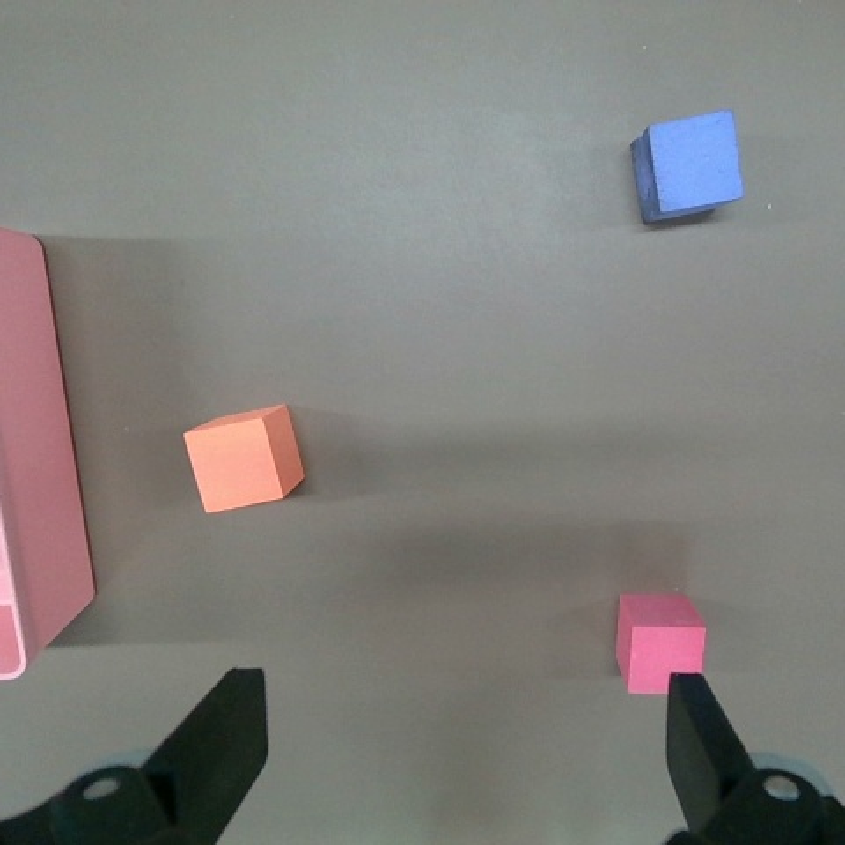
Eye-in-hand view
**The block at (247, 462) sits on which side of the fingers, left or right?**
left

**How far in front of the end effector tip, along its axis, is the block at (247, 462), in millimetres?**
333

